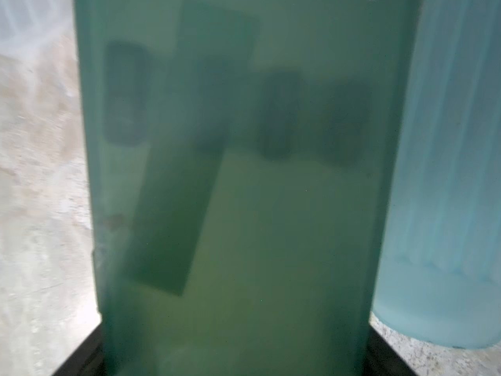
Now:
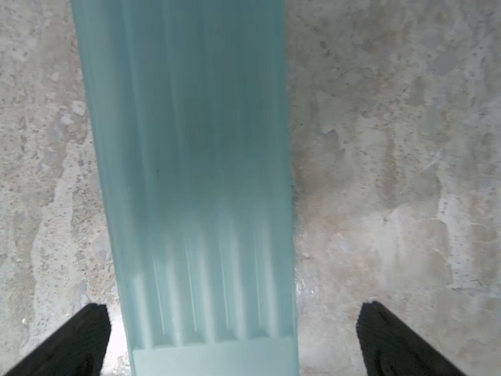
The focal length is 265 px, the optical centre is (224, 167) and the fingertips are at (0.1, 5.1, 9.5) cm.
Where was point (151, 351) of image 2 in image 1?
[394, 261]
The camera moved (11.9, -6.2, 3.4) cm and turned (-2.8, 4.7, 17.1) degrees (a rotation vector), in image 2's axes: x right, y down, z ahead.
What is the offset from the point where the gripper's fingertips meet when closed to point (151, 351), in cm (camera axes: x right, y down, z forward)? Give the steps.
Match in image 1: (394, 261)
Lens distortion: small
Corrected for the turn = (394, 261) rotated by (2.8, -4.7, -17.1) degrees = (380, 195)
Parallax in x = 380 - 151 = 229 px
Pixels from centre = 380 - 224 = 156 px
Depth = (focal length × move right - pixels from centre × move ahead) / parallax = (265 × 11.9 - 156 × 3.4) / 229 = (3153.5 - 530.4) / 229 = 2623.1 / 229 = 11.5 cm
Right of the camera ≈ -3.2 cm
Down from the camera ≈ 7.5 cm
Offset = (right, down, depth) - fingertips = (-3.2, 7.5, 11.5) - (0.1, 5.1, 9.5) = (-3.3, 2.4, 2.0) cm
If I closed now, would that point be between the fingertips? no
